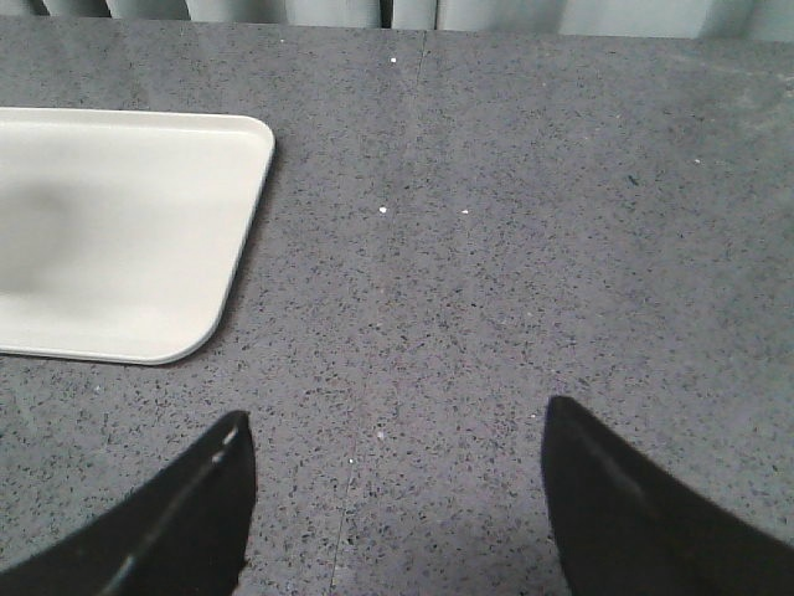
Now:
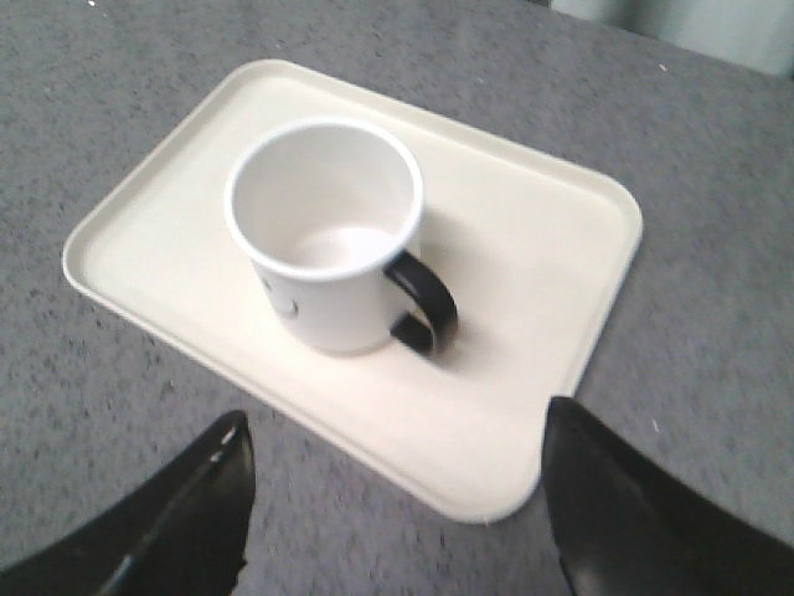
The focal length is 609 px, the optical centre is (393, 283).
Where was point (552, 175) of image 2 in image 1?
[205, 127]
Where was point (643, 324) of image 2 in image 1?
[291, 205]
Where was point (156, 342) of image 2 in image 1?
out of view
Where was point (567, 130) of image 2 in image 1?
[215, 97]
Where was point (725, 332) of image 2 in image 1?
[349, 192]
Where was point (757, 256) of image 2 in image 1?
[365, 141]
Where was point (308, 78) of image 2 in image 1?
out of view
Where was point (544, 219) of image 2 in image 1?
[204, 158]
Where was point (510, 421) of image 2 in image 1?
[197, 296]
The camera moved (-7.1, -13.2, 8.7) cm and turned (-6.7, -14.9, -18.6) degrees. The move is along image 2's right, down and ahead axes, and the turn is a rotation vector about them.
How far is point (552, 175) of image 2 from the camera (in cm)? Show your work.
Same point in image 1: (205, 127)
Lens distortion: small
Corrected for the turn = (205, 127) rotated by (6.7, 14.9, 18.6) degrees = (433, 29)
Shift in y = 29 - 175 = -146 px
Pixels from centre = 29 - 283 = -254 px
Depth = (focal length × move down - pixels from centre × move ahead) / shift = (609 × (-13.2) - (-254) × 8.7) / (-146) = (-8038.8 - (-2209.8)) / (-146) = -5829 / (-146) = 39.9 cm
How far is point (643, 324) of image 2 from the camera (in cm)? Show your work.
Same point in image 1: (291, 205)
Lens distortion: small
Corrected for the turn = (291, 205) rotated by (6.7, 14.9, 18.6) degrees = (490, 129)
Shift in y = 129 - 324 = -195 px
Pixels from centre = 129 - 283 = -154 px
Depth = (focal length × move down - pixels from centre × move ahead) / shift = (609 × (-13.2) - (-154) × 8.7) / (-195) = (-8038.8 - (-1339.8)) / (-195) = -6699 / (-195) = 34.4 cm
